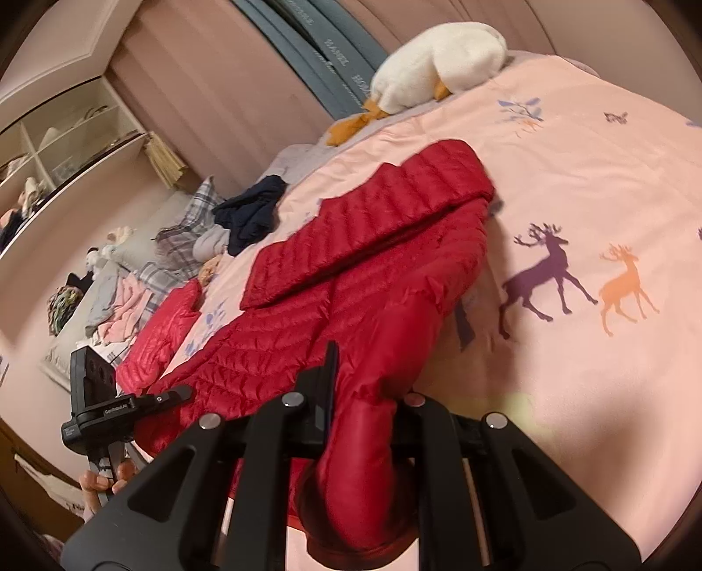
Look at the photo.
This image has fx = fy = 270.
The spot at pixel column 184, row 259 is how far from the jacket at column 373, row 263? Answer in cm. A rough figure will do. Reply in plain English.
The real-world distance between the jacket at column 373, row 263 and the spot at pixel column 184, row 259 is approximately 119 cm.
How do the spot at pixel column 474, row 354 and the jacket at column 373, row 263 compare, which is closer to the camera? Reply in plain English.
Of the jacket at column 373, row 263 and the spot at pixel column 474, row 354, the one nearer the lens is the spot at pixel column 474, row 354.
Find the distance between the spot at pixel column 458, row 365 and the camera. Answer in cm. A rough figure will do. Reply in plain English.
The camera is separated from the spot at pixel column 458, row 365 by 19 cm.
